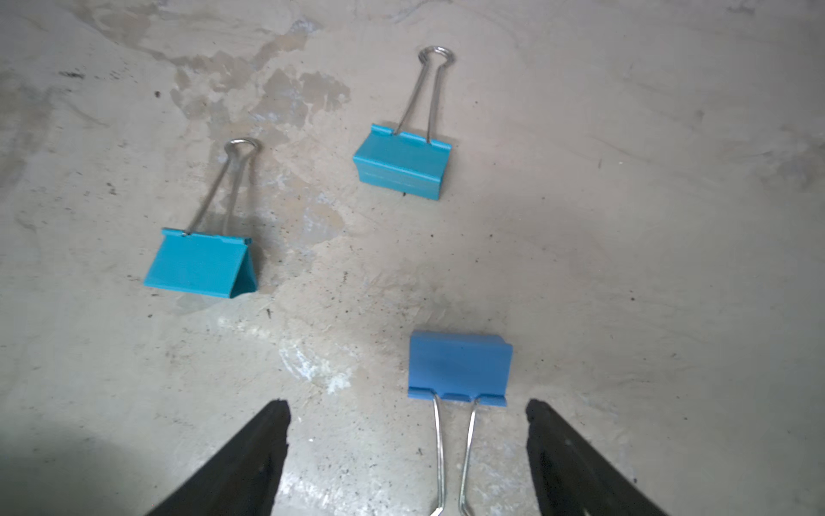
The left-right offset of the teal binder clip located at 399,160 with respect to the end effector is 0.6 cm to the left.
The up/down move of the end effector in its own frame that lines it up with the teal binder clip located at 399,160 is 6.0 cm up.
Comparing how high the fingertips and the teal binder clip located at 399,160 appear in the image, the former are lower.
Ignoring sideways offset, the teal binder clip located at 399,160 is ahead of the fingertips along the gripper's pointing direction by 10.8 cm.
